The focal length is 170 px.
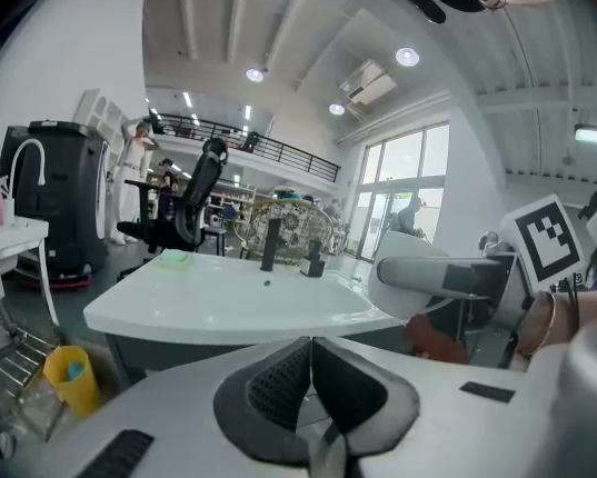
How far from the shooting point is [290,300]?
38.4cm

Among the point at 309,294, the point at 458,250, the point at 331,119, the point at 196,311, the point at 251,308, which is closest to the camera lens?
the point at 196,311

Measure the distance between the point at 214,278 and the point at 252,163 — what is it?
6.093 metres

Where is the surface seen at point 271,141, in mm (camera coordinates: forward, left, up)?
(5703, 991, 3550)

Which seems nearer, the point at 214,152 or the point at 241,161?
the point at 214,152

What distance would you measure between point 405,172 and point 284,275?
5.302 meters

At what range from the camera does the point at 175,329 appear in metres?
0.190

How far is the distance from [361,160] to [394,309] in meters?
6.792

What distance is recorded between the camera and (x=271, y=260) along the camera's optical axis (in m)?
0.569

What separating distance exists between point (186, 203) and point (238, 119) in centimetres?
603.5

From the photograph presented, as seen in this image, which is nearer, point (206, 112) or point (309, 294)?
point (309, 294)

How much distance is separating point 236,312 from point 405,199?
5.141 meters

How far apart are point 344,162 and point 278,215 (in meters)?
6.792

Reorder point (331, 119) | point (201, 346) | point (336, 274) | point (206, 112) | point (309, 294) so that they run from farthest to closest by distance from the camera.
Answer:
1. point (331, 119)
2. point (206, 112)
3. point (336, 274)
4. point (309, 294)
5. point (201, 346)

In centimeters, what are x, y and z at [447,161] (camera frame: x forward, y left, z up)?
(279.8, -326.6, 181.6)

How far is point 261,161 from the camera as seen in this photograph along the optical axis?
571.2 centimetres

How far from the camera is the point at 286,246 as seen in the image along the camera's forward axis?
78.2 cm

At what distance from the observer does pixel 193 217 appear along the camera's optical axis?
111.5cm

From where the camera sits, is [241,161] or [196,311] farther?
[241,161]

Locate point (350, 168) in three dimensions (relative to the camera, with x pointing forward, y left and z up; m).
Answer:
(6.079, -1.976, 2.755)

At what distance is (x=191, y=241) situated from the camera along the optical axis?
1071 millimetres

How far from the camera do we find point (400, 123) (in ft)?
13.476

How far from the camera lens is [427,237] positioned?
330.3cm
